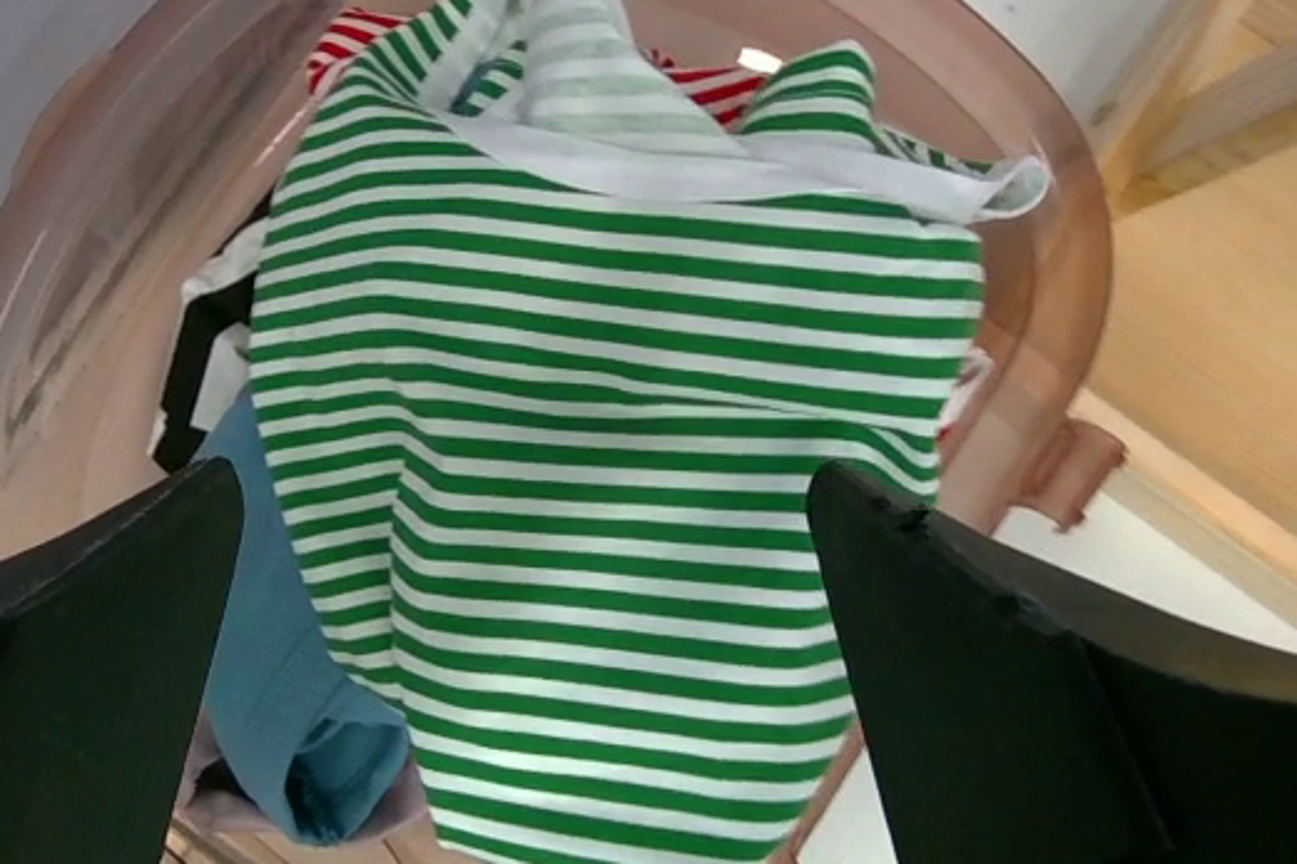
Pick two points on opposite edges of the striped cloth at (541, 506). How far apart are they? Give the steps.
Real size ≈ 19.0 cm
Edge pixels: (423, 779), (711, 115)
Size in pixels = √((711 − 423)² + (779 − 115)²) = 724 px
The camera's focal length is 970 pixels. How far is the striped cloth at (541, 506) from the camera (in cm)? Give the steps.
Distance from the camera = focal length × real size ÷ size in pixels = 970 × 19.0 ÷ 724 = 25.5 cm
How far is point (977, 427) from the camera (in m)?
0.345
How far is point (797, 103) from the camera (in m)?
0.259
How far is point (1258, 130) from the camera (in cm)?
33.2
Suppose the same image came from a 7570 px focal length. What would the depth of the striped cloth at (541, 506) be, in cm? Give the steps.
Distance from the camera = focal length × real size ÷ size in pixels = 7570 × 19.0 ÷ 724 = 198.7 cm
